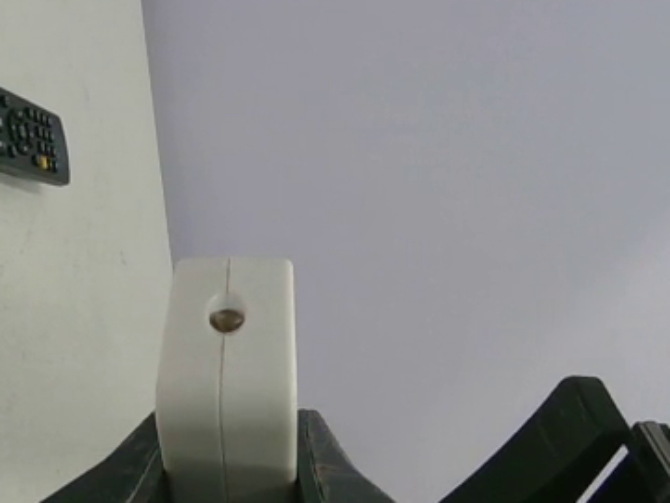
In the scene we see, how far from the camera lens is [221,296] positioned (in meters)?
0.111

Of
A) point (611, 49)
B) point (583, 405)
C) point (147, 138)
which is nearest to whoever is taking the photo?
point (583, 405)

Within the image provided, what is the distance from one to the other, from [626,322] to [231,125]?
1.644ft

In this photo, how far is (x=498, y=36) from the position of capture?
2.886 ft

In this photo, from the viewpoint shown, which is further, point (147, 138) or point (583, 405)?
point (147, 138)

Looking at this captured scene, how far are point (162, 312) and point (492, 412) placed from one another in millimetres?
381

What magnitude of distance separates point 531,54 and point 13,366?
0.681 metres

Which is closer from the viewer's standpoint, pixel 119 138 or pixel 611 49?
pixel 119 138

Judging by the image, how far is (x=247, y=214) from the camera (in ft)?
2.844

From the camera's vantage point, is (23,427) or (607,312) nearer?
(23,427)

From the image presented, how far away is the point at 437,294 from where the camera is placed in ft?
2.762

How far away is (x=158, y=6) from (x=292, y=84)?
19.5 cm

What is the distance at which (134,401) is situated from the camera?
24.33 inches

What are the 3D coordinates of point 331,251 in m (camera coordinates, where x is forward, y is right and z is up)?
(0.855, -0.006, -0.001)

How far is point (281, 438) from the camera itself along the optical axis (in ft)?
0.337

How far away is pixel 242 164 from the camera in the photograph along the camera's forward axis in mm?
875

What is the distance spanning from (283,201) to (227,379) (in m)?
0.772

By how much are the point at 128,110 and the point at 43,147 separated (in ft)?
1.037

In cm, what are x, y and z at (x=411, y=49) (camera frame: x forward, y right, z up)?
(88.3, 8.5, 23.1)

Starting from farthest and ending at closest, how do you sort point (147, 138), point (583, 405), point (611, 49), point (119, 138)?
1. point (611, 49)
2. point (147, 138)
3. point (119, 138)
4. point (583, 405)

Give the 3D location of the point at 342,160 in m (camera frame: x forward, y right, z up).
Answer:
(0.870, 0.007, 0.104)

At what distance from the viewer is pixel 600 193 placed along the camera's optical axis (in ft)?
2.782

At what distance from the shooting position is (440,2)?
0.889 metres
